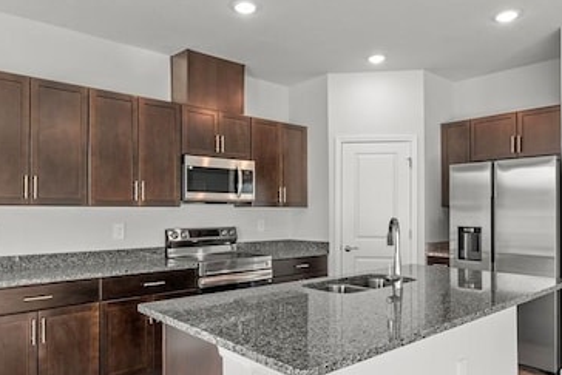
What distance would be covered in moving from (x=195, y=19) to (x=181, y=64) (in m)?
0.79

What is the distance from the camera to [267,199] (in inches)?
185

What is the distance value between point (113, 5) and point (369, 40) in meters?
2.01

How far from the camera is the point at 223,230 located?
4610 millimetres

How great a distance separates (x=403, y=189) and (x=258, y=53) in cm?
197

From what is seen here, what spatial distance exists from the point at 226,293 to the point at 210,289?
1438 mm

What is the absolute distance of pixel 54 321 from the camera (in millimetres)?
2971

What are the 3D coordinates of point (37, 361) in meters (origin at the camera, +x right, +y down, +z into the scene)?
(-1.50, 1.08, 2.91)

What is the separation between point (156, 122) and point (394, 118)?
243 centimetres

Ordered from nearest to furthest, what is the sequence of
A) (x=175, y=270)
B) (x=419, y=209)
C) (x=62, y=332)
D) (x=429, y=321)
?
(x=429, y=321) < (x=62, y=332) < (x=175, y=270) < (x=419, y=209)

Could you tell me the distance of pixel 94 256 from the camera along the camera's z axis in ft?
12.3

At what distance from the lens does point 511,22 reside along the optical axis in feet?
11.7

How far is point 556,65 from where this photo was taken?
14.9 ft

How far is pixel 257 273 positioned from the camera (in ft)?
13.4

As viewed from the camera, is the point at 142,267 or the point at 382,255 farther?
the point at 382,255

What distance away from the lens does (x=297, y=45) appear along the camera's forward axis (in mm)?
4071

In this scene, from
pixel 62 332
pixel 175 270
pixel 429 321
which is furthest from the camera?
pixel 175 270

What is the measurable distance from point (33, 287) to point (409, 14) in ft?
10.2

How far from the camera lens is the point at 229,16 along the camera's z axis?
344cm

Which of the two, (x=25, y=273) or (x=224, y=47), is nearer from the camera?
(x=25, y=273)

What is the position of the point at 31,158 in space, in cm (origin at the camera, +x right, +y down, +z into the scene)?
(-167, -19, 320)

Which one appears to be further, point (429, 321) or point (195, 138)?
point (195, 138)

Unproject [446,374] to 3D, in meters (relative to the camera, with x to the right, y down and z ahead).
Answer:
(0.82, 0.93, 2.30)
